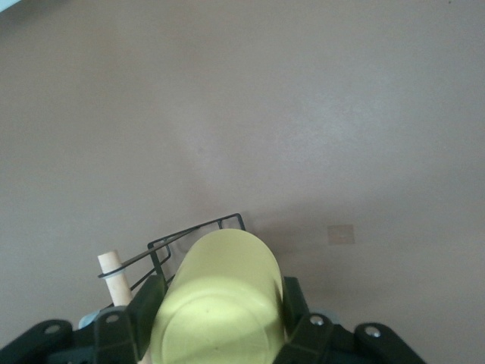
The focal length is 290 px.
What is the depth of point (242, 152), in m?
0.37
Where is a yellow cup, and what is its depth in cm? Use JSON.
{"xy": [220, 314], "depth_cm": 12.3}
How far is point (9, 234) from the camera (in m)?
0.44
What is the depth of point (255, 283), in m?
0.13
